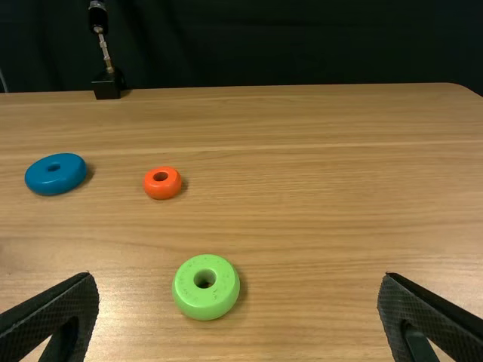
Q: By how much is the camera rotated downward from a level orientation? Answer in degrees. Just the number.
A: 39
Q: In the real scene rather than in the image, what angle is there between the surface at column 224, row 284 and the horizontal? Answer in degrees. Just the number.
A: 0
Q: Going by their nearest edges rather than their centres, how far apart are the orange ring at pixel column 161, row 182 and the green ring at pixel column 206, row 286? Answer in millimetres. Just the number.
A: 99
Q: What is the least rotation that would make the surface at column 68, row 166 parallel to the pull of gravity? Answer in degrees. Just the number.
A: 88
